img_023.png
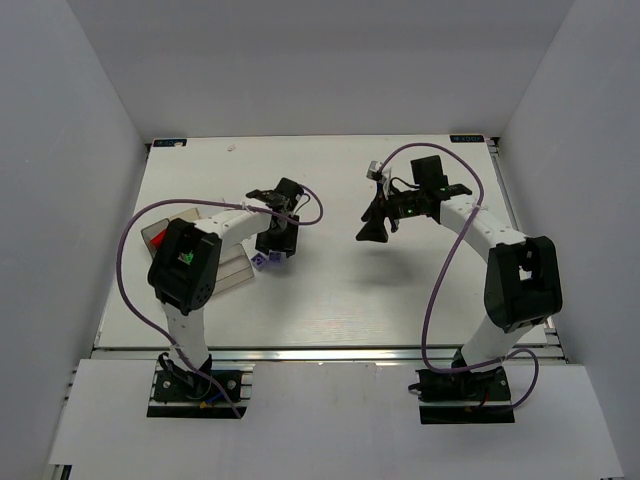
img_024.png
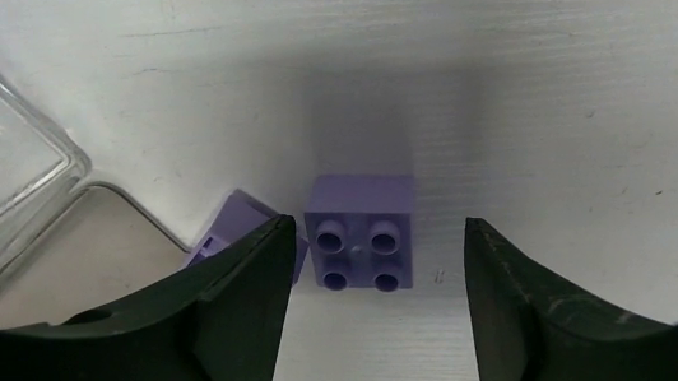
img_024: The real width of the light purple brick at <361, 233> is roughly 3 centimetres.
